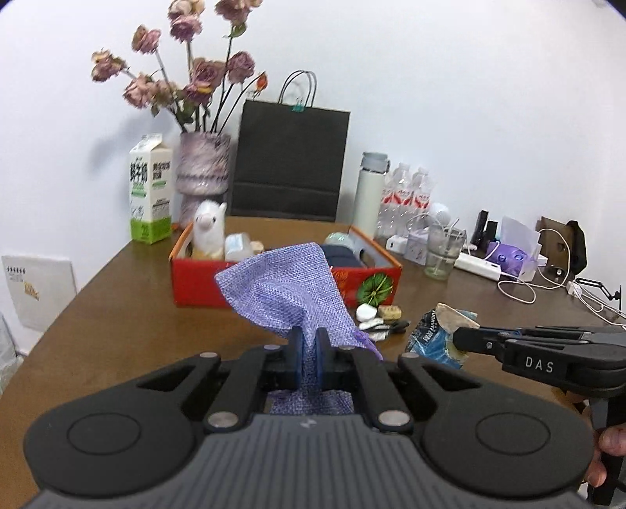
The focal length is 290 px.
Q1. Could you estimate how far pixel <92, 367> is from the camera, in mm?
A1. about 228 millimetres

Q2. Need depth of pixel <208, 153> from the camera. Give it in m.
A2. about 0.587 metres

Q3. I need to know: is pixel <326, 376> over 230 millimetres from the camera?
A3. no

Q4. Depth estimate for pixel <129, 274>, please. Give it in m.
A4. about 0.424 metres

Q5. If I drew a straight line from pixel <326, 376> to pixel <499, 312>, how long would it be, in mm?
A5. about 519 millimetres

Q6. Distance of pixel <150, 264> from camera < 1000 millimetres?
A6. yes

